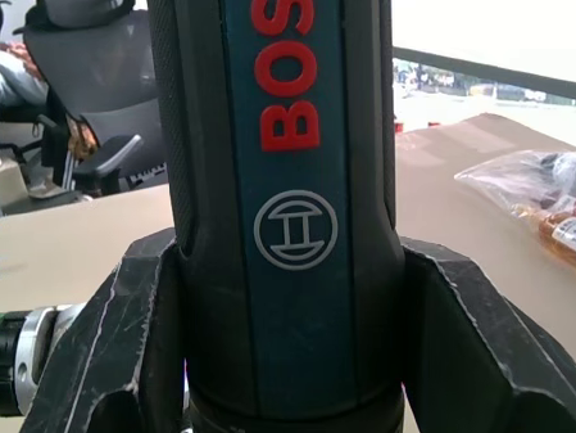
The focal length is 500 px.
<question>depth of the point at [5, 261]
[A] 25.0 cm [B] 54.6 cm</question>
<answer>B</answer>
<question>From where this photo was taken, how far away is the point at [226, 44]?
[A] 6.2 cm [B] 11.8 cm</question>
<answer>A</answer>
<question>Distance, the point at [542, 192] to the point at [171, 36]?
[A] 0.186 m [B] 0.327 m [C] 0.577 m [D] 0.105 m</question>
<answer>C</answer>
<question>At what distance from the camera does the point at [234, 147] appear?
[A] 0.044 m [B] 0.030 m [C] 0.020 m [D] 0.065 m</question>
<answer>D</answer>
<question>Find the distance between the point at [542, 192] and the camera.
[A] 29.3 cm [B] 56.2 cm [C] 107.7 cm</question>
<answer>B</answer>
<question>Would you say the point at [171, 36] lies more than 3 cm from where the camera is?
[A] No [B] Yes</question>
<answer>B</answer>
